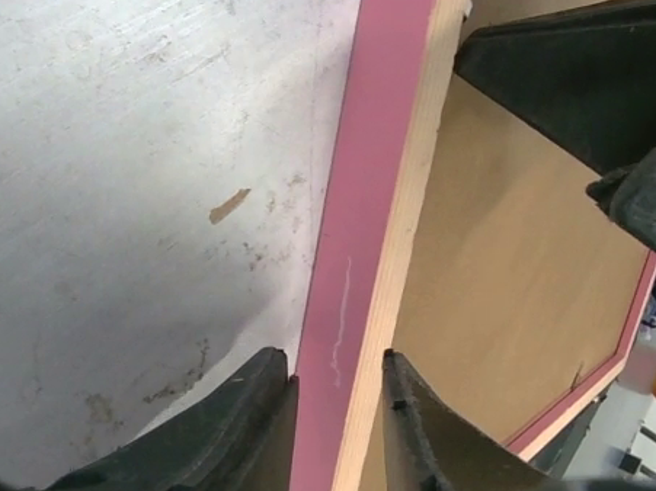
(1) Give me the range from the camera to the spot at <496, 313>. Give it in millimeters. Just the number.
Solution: 272
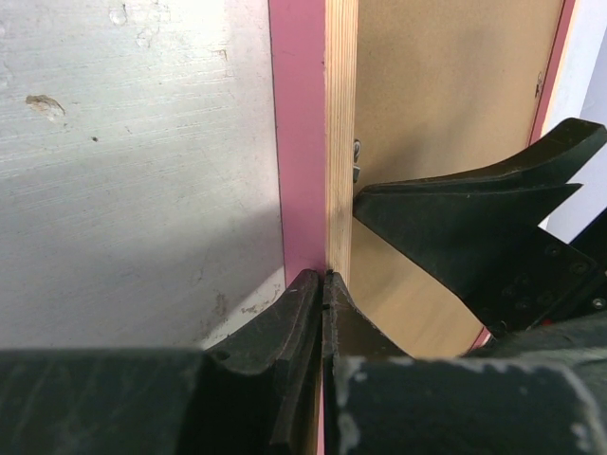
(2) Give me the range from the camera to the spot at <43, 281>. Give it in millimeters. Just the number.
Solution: 94
